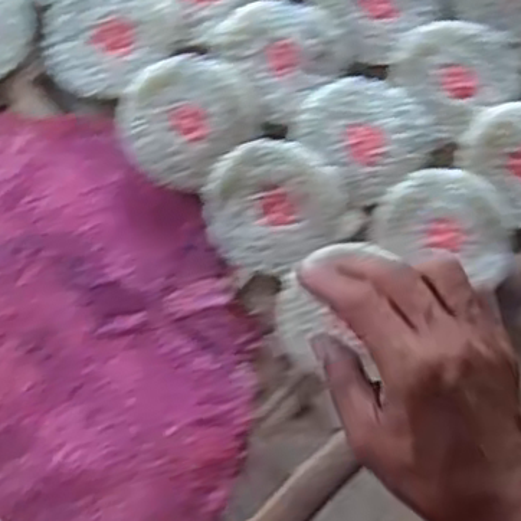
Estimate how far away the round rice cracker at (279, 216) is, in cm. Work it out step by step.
Edge pixels: (209, 239), (335, 167)
Physical size ≈ 8.5 cm
Size in the image = √((335 − 209)² + (239 − 167)²) = 145 px
Focal length ≈ 920 px
Depth = focal length × physical size / size in the image = 920 × 8.5 / 145 = 53.9 cm
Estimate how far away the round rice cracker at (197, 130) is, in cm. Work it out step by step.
Edge pixels: (134, 164), (238, 69)
Physical size ≈ 8.3 cm
Size in the image = √((238 − 134)² + (164 − 69)²) = 141 px
Depth = focal length × physical size / size in the image = 920 × 8.3 / 141 = 54.2 cm
